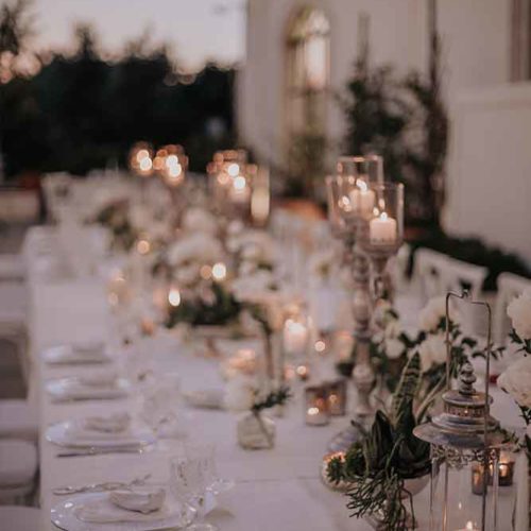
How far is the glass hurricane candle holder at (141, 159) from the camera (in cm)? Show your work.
Edges: (141, 142), (141, 176)
True size: about 19.9 cm
Size in pixels = 176 - 142 = 34 px
Focal length: about 1190 px
Depth = focal length * true size / size in pixels = 1190 * 19.9 / 34 = 696.5 cm
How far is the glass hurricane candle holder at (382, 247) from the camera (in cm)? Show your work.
Edges: (380, 183), (377, 301)
True size: about 27.8 cm
Size in pixels = sqrt((380 - 377)^2 + (301 - 183)^2) = 118 px
Depth = focal length * true size / size in pixels = 1190 * 27.8 / 118 = 280.4 cm
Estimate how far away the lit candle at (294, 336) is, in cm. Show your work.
Edges: (293, 318), (293, 354)
True size: about 11.2 cm
Size in pixels = 354 - 318 = 36 px
Depth = focal length * true size / size in pixels = 1190 * 11.2 / 36 = 370.2 cm
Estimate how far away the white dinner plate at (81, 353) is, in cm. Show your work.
Edges: (42, 356), (110, 353)
True size: about 22.5 cm
Size in pixels = sqrt((110 - 42)^2 + (356 - 353)^2) = 68 px
Depth = focal length * true size / size in pixels = 1190 * 22.5 / 68 = 393.8 cm
